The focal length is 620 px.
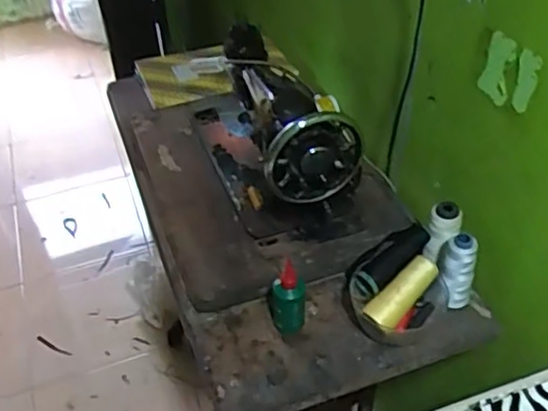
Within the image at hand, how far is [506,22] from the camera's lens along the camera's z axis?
726 millimetres

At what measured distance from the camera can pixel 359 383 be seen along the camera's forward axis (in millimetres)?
787

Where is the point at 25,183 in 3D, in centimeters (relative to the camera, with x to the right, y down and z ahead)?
(-99.7, -8.7, 246.9)

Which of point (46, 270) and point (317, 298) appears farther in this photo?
point (46, 270)

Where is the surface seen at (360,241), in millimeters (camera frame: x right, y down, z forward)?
(127, 52, 920)

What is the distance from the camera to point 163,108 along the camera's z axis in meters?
1.192

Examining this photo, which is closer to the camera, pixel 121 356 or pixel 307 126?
pixel 307 126

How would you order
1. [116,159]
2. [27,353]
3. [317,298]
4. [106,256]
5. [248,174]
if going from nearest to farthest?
[317,298], [248,174], [27,353], [106,256], [116,159]

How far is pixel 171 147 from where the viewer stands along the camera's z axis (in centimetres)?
112.8

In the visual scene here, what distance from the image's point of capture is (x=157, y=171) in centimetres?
104.5

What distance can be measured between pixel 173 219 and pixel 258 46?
11.84 inches

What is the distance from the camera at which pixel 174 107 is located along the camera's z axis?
1.182 m

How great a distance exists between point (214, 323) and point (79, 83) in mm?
2190

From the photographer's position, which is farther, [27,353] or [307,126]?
[27,353]

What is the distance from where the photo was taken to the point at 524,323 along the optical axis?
85.2 centimetres

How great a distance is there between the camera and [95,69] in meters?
2.766

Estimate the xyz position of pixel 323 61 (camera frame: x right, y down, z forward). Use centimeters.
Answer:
(10.7, -31.2, 135.0)

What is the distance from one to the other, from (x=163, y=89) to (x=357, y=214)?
517mm

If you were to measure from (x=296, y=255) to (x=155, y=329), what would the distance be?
897mm

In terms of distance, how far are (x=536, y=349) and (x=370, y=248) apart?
0.825 feet

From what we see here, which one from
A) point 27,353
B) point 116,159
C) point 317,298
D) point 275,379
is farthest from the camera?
point 116,159

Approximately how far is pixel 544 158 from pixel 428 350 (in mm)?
279

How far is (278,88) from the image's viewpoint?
872 mm
